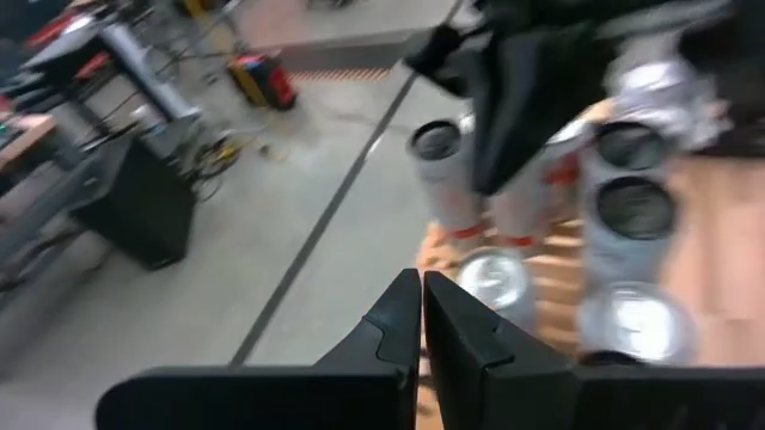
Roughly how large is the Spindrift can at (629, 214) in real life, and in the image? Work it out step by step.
Physical span: about 7.0 cm
Opposite edges: (629, 177), (629, 280)
Apparent span = 280 - 177 = 103 px
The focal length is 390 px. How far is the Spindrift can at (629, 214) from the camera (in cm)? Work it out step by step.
Distance from the camera = focal length * physical span / apparent span = 390 * 7.0 / 103 = 26.5 cm
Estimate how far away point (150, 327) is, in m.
1.97
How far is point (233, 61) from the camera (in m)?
2.75
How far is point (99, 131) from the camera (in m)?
2.58
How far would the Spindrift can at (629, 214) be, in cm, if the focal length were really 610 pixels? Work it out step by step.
Distance from the camera = focal length * physical span / apparent span = 610 * 7.0 / 103 = 41.5 cm
